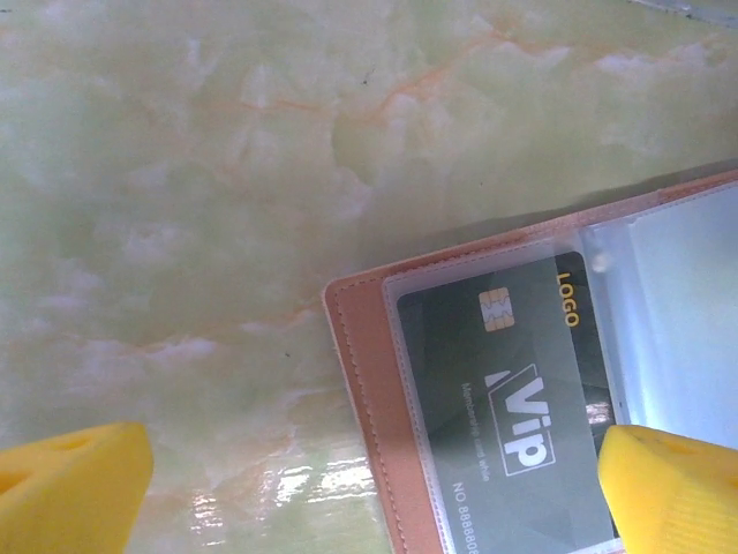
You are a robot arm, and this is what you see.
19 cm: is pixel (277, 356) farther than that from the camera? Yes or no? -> No
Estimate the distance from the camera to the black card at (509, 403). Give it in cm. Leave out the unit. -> 12.6
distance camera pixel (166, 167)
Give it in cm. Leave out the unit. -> 12.4
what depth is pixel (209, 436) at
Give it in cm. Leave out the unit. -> 12.8
